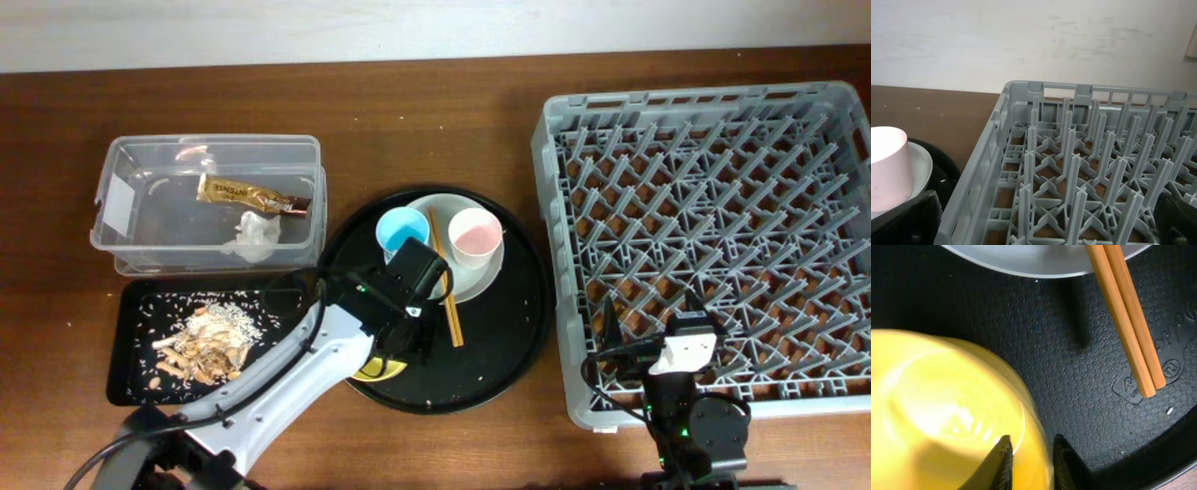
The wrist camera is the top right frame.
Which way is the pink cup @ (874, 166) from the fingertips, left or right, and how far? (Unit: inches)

7.2 left

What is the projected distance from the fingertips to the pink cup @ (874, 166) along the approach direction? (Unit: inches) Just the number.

4.7

